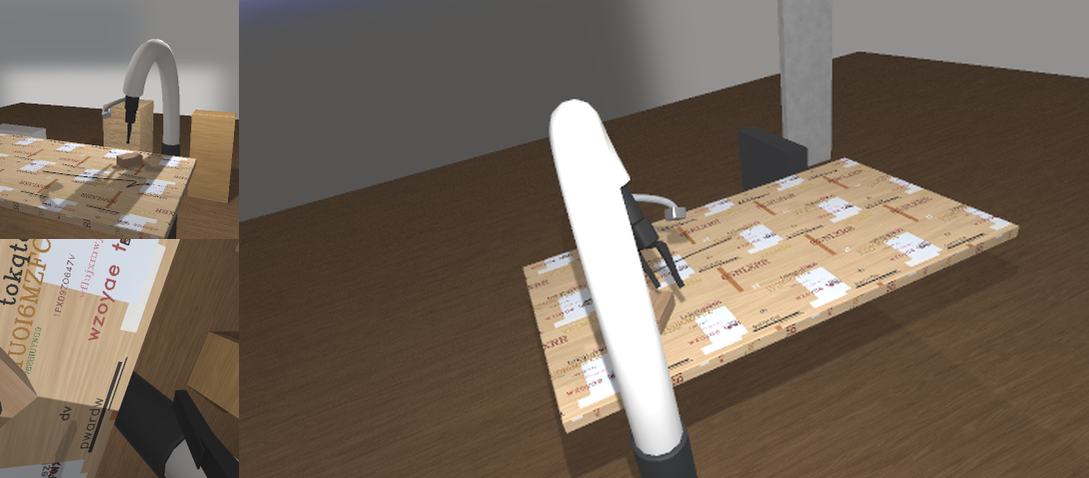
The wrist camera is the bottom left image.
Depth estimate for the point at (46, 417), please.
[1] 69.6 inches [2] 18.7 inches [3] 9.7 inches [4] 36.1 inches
[3]
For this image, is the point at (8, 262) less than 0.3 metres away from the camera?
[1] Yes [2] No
[1]
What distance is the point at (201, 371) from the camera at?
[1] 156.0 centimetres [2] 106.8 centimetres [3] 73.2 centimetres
[1]
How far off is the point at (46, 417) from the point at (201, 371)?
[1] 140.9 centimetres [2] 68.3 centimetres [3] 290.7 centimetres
[1]
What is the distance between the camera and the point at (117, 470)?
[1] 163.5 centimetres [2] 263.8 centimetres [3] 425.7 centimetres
[1]
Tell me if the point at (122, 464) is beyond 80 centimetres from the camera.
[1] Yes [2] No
[1]
